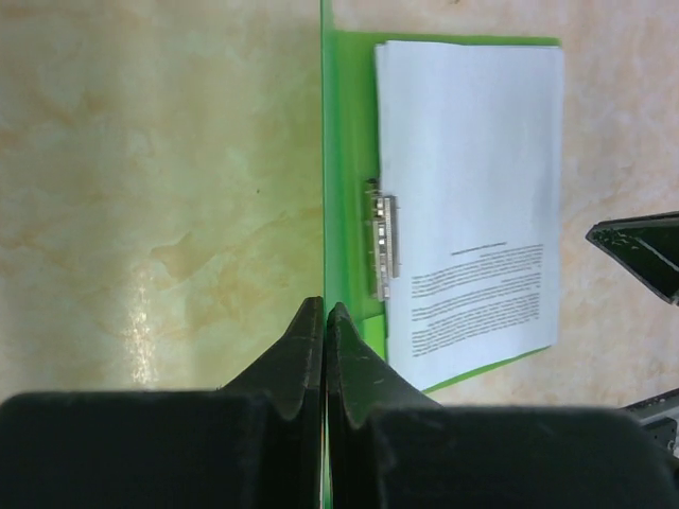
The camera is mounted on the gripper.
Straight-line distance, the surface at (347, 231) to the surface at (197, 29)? roughly 18.0 centimetres
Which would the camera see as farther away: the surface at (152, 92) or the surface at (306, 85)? the surface at (306, 85)
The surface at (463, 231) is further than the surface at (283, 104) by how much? roughly 9.5 centimetres
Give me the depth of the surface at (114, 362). roughly 30.5 centimetres
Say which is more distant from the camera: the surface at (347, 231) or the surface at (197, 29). the surface at (347, 231)
